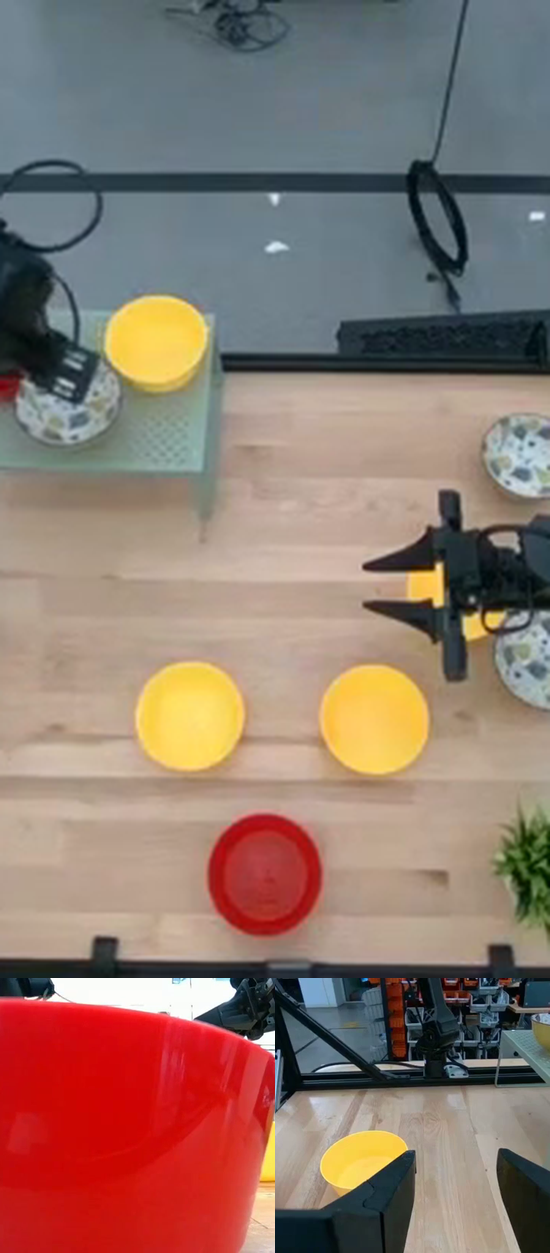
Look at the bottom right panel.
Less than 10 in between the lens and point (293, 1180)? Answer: No.
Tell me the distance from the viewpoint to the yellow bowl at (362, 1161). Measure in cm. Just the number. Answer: 39.9
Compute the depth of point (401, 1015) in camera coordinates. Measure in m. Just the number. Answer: 2.371
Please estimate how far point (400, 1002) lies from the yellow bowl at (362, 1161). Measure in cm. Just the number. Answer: 221.5
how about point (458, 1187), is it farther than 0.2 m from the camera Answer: Yes.
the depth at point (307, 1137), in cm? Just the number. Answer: 47.4
